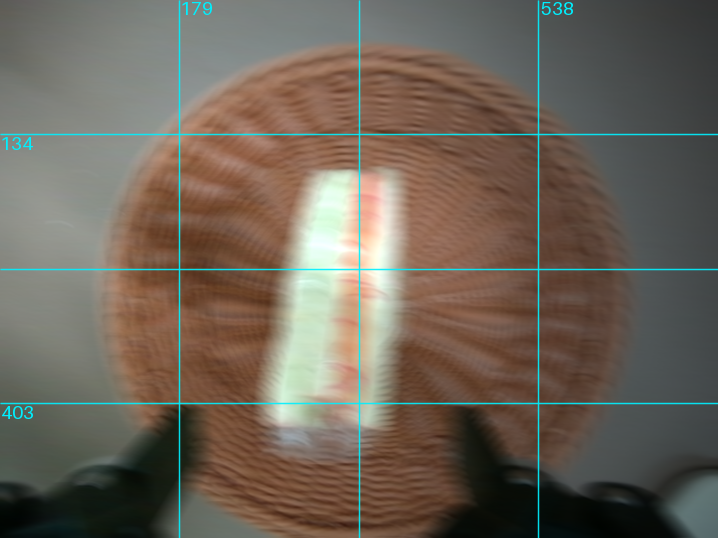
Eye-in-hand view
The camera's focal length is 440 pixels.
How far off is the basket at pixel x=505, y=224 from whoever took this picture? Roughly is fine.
277 millimeters.
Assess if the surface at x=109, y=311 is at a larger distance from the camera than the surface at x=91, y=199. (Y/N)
N.
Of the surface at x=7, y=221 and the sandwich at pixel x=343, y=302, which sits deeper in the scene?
The surface at x=7, y=221.
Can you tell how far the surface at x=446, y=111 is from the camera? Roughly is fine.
241 millimeters.
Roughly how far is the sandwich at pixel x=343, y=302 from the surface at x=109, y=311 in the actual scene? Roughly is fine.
141 millimeters.
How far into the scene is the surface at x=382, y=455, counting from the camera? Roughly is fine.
301 millimeters.
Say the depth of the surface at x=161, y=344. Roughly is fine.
265 millimeters.
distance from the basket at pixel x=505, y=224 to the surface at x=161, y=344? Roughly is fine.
227 millimeters.
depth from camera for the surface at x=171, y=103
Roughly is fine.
277 millimeters.
